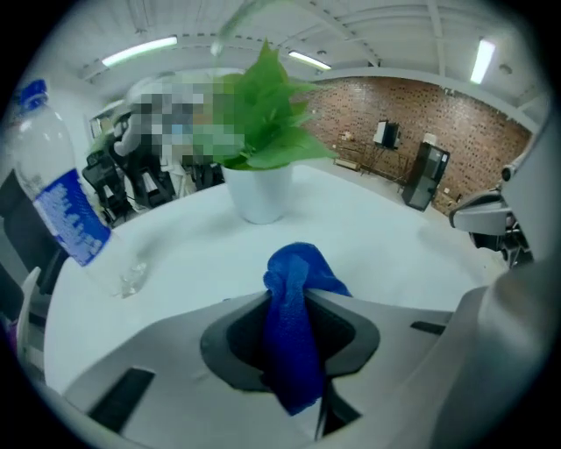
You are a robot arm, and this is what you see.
Say the depth of the surface at (252, 127). (in mm)
Depth: 122 millimeters.
Does the surface at (177, 246) or the surface at (348, 144) sit farther from the camera?
Probably the surface at (348, 144).
camera to the surface at (347, 159) distance pls
(in mm)
Approximately 3383 millimeters.
which one closer to camera, the surface at (343, 204) or the surface at (163, 190)?
The nearer one is the surface at (343, 204).
Depth estimate for the surface at (287, 210), please. (in mm)
Roughly 228 millimeters.
Now find how far the surface at (163, 190) is from the surface at (343, 204). (in mm)
They're about 1396 millimeters apart.
Tell me how far it is between the surface at (347, 159) and the surface at (287, 210). (in mm)
Estimated: 4065 millimeters.
